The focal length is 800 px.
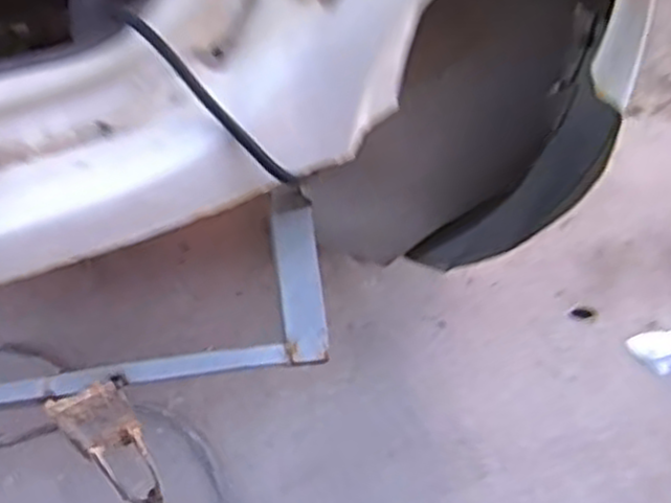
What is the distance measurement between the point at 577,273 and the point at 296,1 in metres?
0.917

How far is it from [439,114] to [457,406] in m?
0.454

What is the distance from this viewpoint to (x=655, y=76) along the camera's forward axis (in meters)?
1.499

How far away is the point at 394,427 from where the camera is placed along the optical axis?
113.7 cm

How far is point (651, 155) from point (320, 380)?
69.2cm

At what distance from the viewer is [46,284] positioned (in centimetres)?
119.1

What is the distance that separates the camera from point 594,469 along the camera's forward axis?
1156mm

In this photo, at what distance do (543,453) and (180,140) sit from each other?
0.856m

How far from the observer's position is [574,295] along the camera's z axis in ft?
4.200

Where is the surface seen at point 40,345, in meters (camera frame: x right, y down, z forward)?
(-0.448, 0.143, 1.160)

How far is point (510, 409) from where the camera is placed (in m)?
1.181

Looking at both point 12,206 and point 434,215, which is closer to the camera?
point 12,206

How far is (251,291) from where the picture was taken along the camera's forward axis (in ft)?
4.016

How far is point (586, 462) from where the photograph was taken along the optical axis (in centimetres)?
115.9

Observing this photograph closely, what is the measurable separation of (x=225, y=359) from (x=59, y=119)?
341 mm

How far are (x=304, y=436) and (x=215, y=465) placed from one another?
12.9cm

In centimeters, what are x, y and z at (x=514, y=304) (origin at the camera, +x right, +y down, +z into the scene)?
(26.4, 7.9, 127.2)

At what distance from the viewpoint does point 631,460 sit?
3.813 feet

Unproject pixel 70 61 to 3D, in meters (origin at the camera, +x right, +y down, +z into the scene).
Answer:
(-0.166, -0.119, 0.474)
